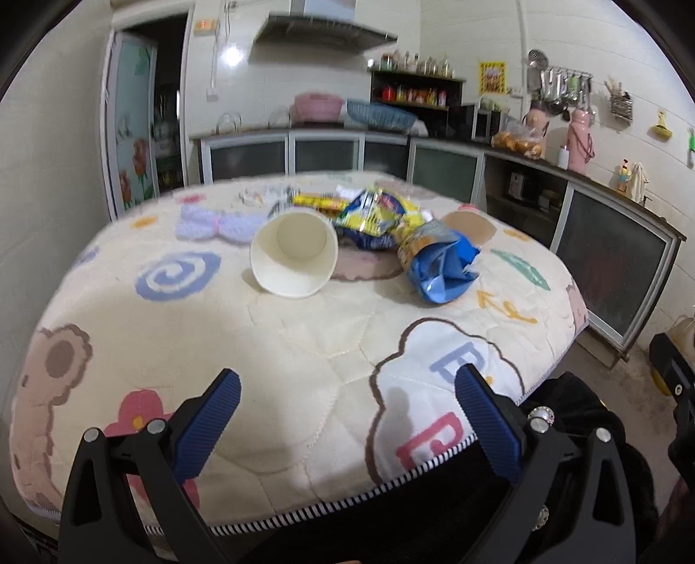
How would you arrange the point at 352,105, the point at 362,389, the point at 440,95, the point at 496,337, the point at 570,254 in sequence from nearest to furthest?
the point at 362,389 → the point at 496,337 → the point at 570,254 → the point at 352,105 → the point at 440,95

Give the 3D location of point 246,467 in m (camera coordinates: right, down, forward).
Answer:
(-0.054, 0.091, 0.112)

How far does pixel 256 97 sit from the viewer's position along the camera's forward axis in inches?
57.44

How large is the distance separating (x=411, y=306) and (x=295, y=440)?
0.15m

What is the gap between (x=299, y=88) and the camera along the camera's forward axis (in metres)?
1.56

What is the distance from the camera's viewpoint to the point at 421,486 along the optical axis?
12.7cm

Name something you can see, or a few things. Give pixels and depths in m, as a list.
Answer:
- snack wrappers (391,226): 0.287 m
- table (304,339): 0.190 m

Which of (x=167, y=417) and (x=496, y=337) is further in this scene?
(x=496, y=337)

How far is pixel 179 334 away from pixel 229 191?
1.828 ft

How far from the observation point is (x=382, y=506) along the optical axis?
116 millimetres

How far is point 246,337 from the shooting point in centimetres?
18.5

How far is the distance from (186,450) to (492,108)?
200.2 cm

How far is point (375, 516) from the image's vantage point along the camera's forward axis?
112 mm

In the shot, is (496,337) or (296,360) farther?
(496,337)

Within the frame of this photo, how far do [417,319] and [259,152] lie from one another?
144.3 cm

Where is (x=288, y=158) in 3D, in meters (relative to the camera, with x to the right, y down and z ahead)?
(-0.338, -0.782, 1.354)

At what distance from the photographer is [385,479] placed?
12.2cm

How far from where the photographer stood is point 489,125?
1.28 meters
